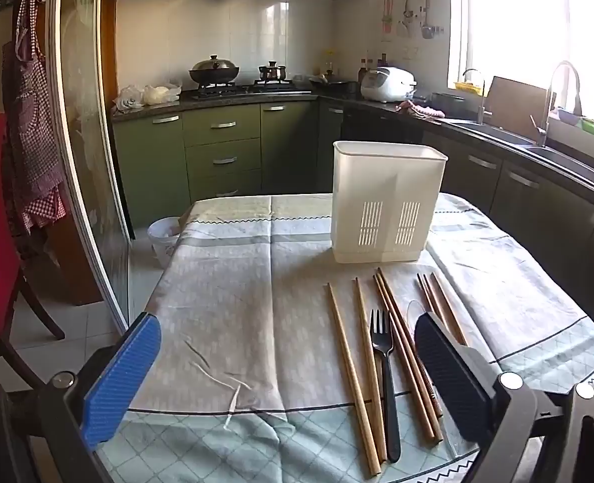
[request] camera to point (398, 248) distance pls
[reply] 41.2 centimetres
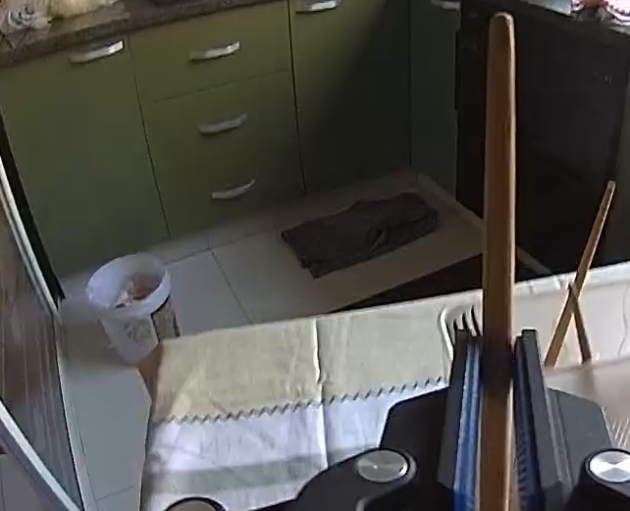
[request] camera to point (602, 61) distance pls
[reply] 109.3 centimetres
